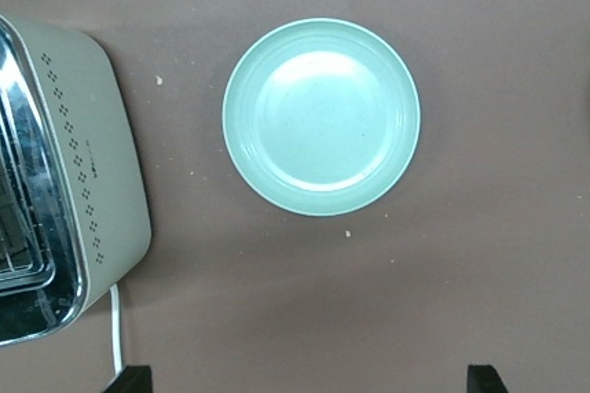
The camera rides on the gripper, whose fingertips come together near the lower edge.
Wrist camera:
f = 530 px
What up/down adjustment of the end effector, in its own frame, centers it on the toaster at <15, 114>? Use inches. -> 3.4 in up
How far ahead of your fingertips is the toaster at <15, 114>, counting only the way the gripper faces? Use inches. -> 8.3 in
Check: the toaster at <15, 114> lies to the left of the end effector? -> Yes
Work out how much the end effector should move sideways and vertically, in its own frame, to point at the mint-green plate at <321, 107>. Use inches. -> 0.6 in left and 3.8 in up
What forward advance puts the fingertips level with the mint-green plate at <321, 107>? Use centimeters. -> 39.9 cm
